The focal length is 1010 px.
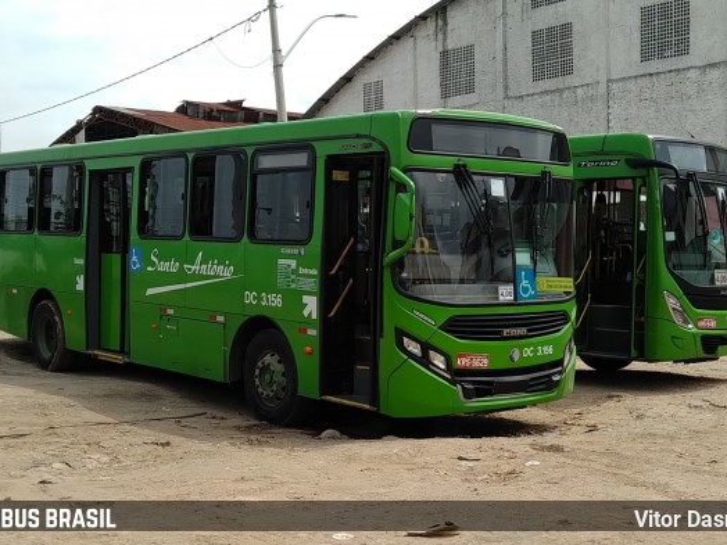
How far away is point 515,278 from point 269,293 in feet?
8.63

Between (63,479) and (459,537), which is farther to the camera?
(63,479)

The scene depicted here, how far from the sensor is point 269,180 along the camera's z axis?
10.7 m

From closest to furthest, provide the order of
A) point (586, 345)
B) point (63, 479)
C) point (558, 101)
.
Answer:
point (63, 479) → point (586, 345) → point (558, 101)

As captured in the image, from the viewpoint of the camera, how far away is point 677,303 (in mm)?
12915

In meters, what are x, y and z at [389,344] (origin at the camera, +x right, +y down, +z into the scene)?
(0.23, 0.66, 9.27)

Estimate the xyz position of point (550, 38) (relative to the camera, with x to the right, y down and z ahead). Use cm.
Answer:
(601, -755, 3268)

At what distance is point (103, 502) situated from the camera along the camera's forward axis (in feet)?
23.3

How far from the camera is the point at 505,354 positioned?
31.3 feet

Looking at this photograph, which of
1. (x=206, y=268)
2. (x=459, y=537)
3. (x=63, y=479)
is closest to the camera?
(x=459, y=537)

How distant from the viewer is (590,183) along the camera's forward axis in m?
13.8

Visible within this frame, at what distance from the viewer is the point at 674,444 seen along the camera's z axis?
9.26 m

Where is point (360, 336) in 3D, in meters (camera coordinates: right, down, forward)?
(-0.03, 0.63, 9.95)

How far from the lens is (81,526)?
21.5ft

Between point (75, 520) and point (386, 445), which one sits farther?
point (386, 445)

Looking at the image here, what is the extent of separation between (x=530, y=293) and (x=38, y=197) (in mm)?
8650

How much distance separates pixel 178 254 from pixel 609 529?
7.08 meters

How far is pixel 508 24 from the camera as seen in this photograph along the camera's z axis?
3407cm

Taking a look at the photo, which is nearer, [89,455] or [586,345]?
[89,455]

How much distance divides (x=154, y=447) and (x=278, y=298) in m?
2.02

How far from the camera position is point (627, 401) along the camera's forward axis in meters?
11.9

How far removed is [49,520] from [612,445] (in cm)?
502

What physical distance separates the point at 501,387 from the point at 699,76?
21.5 metres
